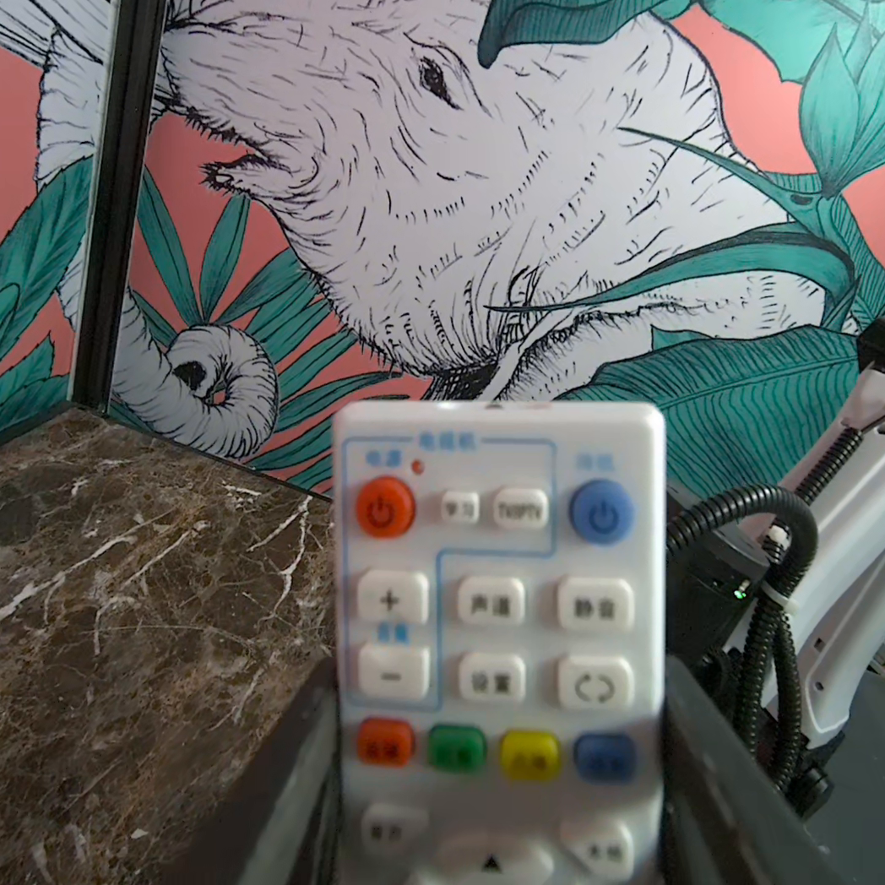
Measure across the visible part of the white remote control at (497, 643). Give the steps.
True span ≈ 4.7 cm
Opposite edges: (337, 643), (663, 643)
Apparent span = 663 − 337 = 326 px
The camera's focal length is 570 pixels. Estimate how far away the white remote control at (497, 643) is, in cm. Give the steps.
Depth = focal length × true span / apparent span = 570 × 4.7 / 326 = 8.2 cm
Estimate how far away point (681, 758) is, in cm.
7.7
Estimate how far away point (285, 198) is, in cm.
67.1
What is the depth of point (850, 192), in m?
0.627
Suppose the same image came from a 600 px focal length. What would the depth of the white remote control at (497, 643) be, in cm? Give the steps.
Depth = focal length × true span / apparent span = 600 × 4.7 / 326 = 8.7 cm
